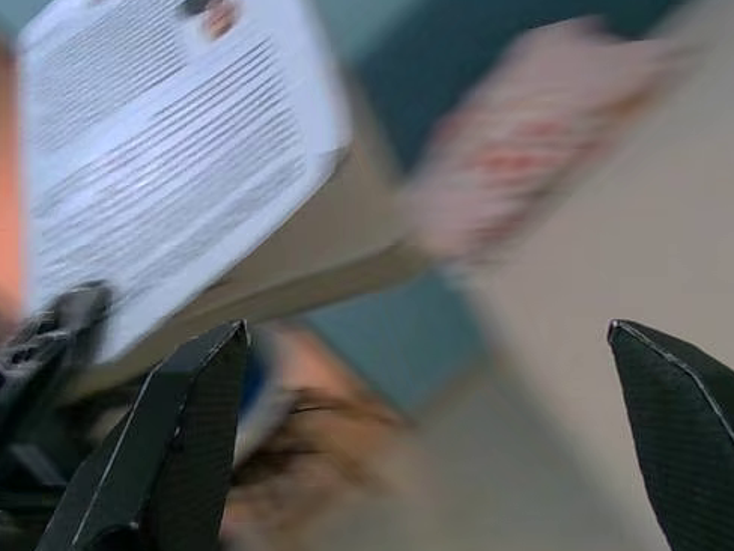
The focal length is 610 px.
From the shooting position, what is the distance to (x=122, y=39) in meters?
0.25

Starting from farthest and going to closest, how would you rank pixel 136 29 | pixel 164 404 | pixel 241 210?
pixel 136 29 > pixel 241 210 > pixel 164 404

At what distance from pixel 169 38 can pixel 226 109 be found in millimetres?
62

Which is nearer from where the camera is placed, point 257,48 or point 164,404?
point 164,404

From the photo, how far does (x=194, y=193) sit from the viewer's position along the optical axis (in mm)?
188

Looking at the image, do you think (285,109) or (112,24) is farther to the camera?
(112,24)

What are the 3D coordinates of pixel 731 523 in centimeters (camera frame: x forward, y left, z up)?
(7.4, -4.4, -3.0)

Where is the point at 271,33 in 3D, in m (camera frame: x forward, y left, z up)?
(0.206, 0.032, 0.081)

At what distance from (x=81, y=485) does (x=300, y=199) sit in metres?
0.11

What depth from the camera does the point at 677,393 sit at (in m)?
0.09

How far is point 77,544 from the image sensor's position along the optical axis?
0.213ft

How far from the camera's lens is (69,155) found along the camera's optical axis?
23.5 centimetres

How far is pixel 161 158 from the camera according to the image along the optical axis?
0.20 metres

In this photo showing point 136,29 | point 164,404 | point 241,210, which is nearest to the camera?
point 164,404

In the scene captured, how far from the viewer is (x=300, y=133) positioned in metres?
0.18

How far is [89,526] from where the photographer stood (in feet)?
0.22

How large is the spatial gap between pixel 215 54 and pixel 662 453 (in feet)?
0.62

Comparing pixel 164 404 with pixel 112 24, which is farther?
pixel 112 24

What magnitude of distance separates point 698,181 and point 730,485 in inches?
34.86

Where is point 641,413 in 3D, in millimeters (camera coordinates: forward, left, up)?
(101, -45, -23)

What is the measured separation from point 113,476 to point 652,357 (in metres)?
0.08

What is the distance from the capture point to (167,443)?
7.5 cm

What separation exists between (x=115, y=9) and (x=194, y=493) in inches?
9.32
